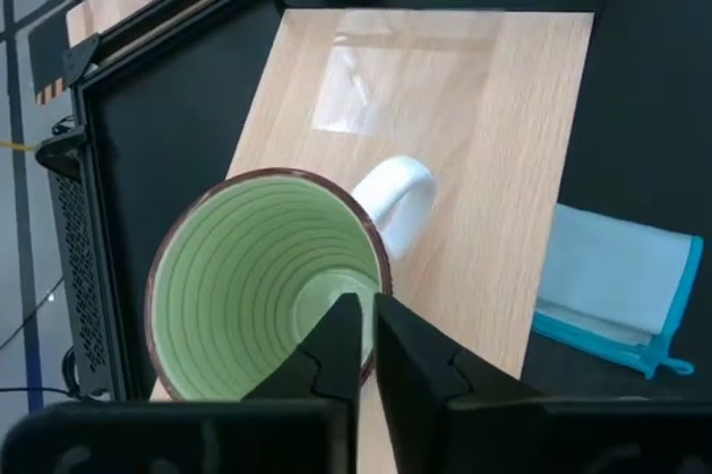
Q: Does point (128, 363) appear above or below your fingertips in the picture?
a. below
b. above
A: a
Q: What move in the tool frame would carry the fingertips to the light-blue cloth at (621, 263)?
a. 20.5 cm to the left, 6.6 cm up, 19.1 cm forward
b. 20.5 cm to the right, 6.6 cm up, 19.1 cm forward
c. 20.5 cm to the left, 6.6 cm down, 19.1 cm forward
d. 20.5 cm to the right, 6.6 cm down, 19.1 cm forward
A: d
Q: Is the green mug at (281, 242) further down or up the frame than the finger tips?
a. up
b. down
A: a
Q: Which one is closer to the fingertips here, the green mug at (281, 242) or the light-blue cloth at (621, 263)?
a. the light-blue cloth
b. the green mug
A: b
